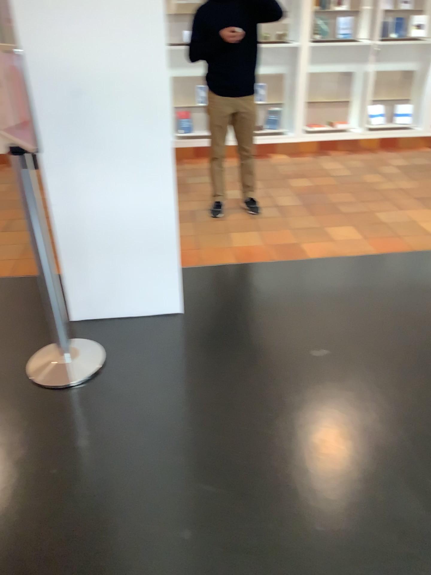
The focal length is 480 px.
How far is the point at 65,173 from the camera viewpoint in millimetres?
2211

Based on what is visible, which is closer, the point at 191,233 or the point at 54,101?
the point at 54,101

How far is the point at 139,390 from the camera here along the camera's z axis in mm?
2105

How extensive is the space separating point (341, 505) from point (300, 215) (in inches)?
104

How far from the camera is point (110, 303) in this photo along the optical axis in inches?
102

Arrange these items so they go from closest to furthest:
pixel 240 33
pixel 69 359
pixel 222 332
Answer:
pixel 69 359 < pixel 222 332 < pixel 240 33

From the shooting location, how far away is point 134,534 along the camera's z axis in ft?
4.98

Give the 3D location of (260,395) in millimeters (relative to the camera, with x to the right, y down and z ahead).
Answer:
(201, 499, 2080)

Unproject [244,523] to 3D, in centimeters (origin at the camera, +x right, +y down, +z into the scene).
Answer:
(10, 79, 155)

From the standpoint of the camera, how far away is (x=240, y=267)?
313cm

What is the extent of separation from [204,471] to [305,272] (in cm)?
165

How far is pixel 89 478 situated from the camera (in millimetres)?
1702

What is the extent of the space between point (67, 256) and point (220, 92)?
1771mm

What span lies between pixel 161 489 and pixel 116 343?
3.05 feet

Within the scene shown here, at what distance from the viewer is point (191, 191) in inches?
179

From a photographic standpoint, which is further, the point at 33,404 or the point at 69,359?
the point at 69,359

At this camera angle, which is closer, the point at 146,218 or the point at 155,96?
the point at 155,96

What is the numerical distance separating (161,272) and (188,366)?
547 mm

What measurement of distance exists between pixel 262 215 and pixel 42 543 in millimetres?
2926

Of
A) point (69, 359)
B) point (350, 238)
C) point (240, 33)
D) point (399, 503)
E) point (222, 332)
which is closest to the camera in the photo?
point (399, 503)

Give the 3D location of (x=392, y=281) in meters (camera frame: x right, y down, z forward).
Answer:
(1.11, 0.00, 2.95)

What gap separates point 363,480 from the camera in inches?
66.5

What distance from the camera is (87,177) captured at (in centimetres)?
223
